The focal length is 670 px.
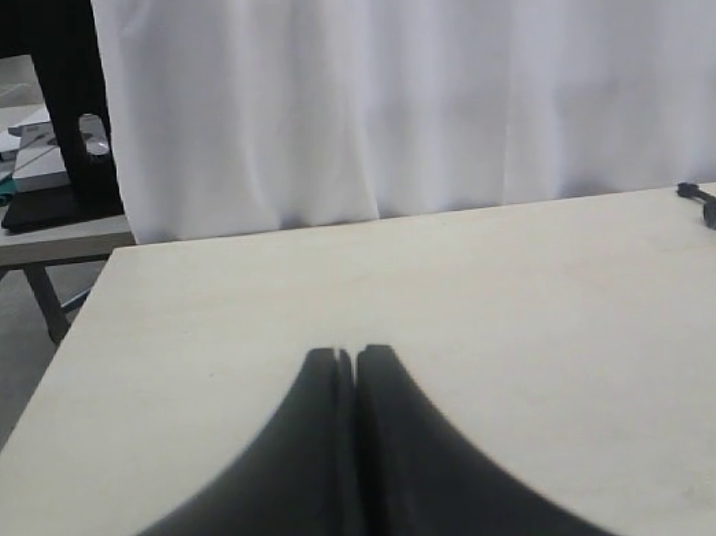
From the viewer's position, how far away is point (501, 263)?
59.5 centimetres

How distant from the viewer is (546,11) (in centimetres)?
61.9

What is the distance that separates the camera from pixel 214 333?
53.2 cm

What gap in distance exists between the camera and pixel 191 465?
407 mm

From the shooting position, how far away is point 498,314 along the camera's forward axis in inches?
20.66

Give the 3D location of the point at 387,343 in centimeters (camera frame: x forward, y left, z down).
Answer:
(50.2, -2.2, 5.6)

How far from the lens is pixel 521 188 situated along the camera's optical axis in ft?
2.30

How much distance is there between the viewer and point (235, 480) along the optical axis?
0.07 metres

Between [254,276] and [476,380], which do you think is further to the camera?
[254,276]

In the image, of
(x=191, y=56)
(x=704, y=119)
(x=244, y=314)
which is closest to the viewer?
(x=244, y=314)

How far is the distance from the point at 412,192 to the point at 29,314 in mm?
1474

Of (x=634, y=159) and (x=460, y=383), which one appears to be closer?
(x=460, y=383)

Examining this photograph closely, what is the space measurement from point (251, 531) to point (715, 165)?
30.28 inches

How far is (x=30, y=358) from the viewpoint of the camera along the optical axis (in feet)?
5.32

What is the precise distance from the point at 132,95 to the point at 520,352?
41.8 cm

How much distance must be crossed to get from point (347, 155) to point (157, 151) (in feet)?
0.61

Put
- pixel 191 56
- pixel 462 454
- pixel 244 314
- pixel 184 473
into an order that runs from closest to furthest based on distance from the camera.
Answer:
pixel 462 454
pixel 184 473
pixel 244 314
pixel 191 56

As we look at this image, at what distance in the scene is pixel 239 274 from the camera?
61.7 cm

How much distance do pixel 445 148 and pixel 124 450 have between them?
1.363 ft

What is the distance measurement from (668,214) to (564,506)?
39.4 centimetres

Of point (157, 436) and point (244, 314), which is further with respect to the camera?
point (244, 314)

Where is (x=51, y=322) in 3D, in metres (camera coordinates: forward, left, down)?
(1.674, 0.758, 0.135)

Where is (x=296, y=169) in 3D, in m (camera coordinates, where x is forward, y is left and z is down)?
(0.665, 0.061, -0.098)
